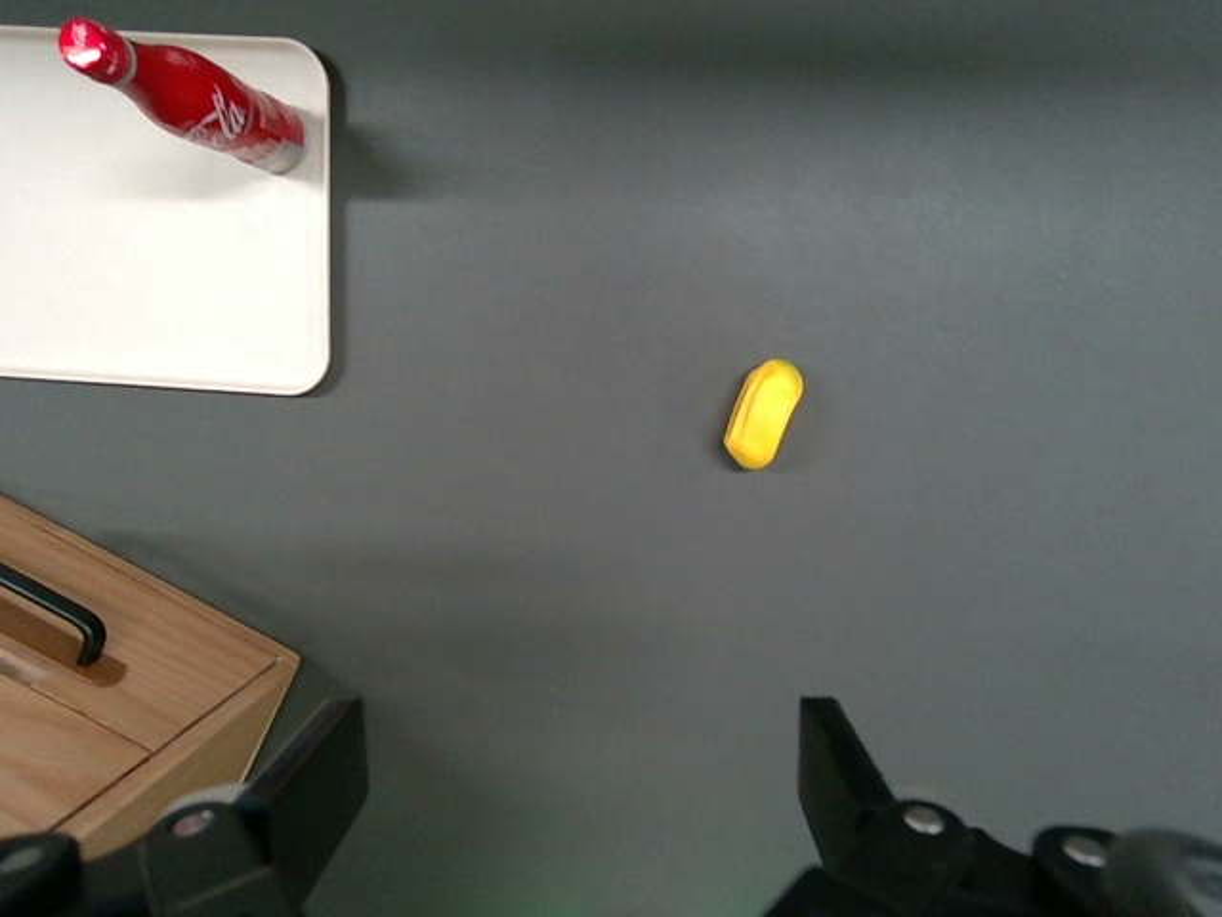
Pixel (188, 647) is 5.9 centimeters above the tabletop.
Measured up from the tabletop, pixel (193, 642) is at 5.2 centimeters.
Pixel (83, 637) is 13.5 centimeters above the tabletop.
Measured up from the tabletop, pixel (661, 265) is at 0.0 centimeters.
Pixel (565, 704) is 0.0 centimeters above the tabletop.
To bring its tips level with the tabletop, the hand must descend 43.5 centimeters.
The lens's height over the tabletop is 57.9 centimeters.
